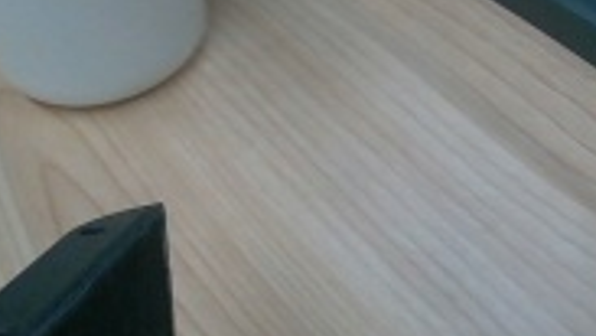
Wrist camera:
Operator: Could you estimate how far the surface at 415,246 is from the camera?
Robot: Around 17.0 centimetres
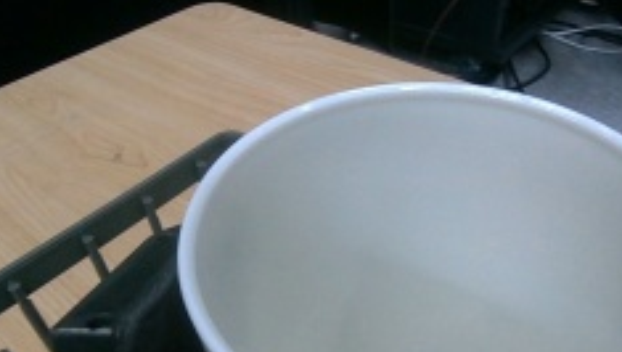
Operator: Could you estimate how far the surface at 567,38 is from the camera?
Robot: Around 173.6 centimetres
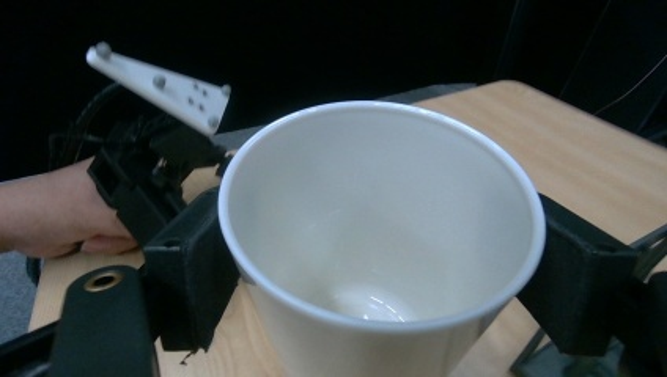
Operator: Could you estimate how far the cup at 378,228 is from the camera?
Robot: Around 12.2 centimetres
